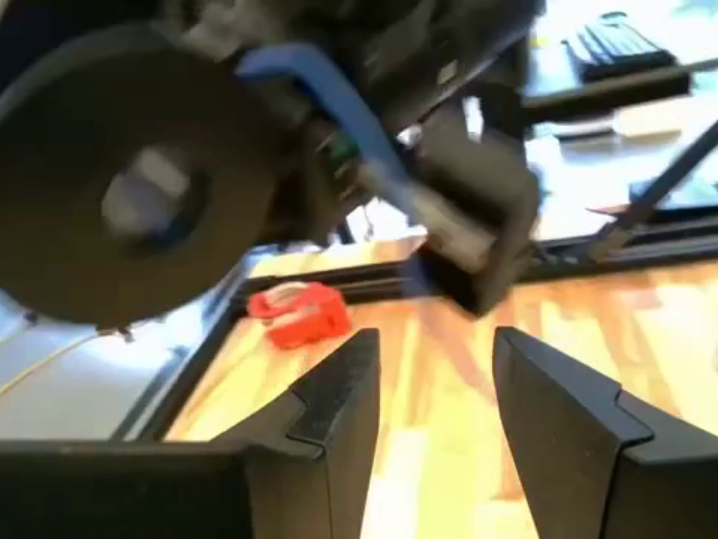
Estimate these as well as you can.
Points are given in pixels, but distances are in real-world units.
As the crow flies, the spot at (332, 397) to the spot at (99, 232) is 87 millimetres.
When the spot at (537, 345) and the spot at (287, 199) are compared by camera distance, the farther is the spot at (287, 199).
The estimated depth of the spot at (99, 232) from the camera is 127 millimetres.
